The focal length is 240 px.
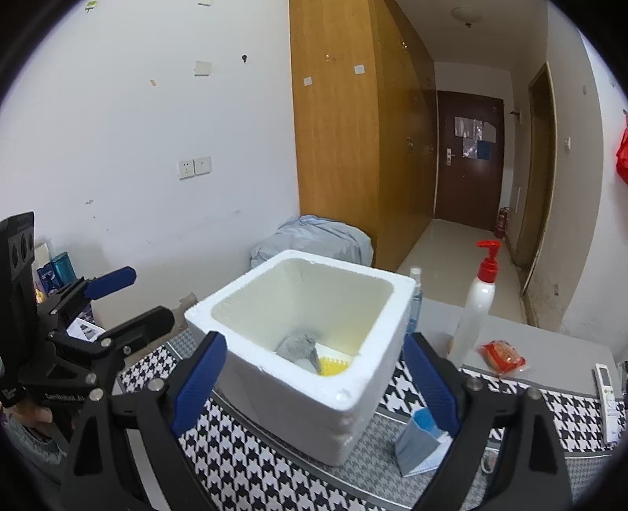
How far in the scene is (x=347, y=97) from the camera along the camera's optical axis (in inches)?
44.20

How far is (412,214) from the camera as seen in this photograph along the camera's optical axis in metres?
2.131

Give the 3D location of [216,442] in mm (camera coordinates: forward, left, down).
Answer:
(226, 124, 220)

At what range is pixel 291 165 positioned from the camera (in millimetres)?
1498

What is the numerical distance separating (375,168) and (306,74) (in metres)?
0.776

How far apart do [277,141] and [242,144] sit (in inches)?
11.01

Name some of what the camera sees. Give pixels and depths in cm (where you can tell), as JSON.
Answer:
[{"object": "blue-grey folded face mask", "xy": [418, 444], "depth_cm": 16.4}, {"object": "white remote", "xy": [608, 387]}, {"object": "red packet", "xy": [502, 356], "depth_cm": 27.8}, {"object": "grey soft cloth", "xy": [298, 348], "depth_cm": 32.0}]

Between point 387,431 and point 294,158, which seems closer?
point 387,431

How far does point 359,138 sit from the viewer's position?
121.2 cm

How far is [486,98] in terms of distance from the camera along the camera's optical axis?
206.8 cm

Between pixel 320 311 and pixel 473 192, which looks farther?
pixel 473 192

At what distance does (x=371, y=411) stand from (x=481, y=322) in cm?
18.4

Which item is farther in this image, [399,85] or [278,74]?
[399,85]

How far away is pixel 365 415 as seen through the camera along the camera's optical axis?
0.184m

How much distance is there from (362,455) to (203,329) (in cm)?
22.5

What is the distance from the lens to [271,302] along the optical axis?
0.989ft

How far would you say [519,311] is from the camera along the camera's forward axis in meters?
1.380

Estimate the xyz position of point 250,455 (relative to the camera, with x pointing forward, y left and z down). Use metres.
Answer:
(0.214, 0.076, 0.224)
